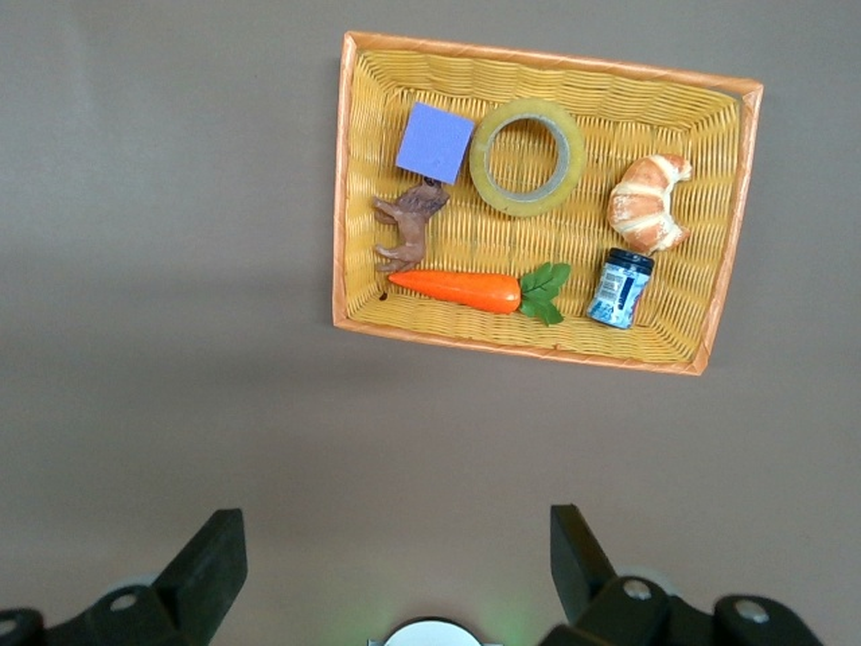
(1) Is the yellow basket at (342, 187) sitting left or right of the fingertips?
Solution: left
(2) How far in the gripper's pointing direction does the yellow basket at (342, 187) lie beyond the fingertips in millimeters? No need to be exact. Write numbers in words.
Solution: three hundred fifty-eight millimetres
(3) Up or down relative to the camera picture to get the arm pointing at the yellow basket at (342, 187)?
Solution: up
